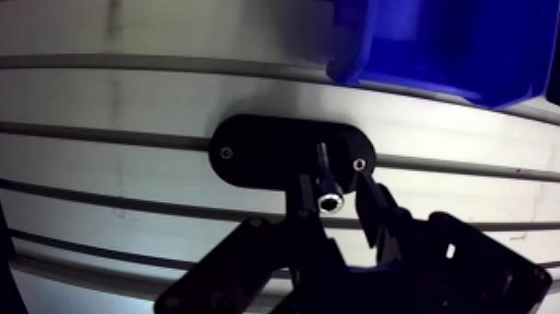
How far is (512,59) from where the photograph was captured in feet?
0.51

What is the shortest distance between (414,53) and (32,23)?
24.9cm

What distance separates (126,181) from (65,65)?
0.300ft

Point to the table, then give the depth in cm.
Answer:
[115,98], 20.6 cm

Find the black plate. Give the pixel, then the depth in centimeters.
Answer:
[263,153], 21.0 centimeters

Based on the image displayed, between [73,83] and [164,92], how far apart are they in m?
0.07

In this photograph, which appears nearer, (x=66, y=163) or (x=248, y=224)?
(x=248, y=224)

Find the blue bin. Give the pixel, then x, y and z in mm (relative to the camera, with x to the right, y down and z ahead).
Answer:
(455, 35), at (112, -77, 194)

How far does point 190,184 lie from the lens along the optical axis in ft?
0.75

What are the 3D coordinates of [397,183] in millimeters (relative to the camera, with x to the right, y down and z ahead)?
(81, 18, 235)

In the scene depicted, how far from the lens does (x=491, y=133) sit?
0.22 metres

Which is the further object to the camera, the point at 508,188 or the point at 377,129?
the point at 508,188

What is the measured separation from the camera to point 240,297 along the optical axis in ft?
0.37

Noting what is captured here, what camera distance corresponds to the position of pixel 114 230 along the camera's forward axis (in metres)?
0.24

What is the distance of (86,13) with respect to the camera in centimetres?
18.4

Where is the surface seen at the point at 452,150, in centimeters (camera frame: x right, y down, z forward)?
(12.1, -0.5, 22.7)

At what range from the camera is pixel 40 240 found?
0.25 meters

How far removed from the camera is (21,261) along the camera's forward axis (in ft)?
0.81

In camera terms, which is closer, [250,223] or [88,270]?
[250,223]

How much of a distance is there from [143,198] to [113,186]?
0.02 meters
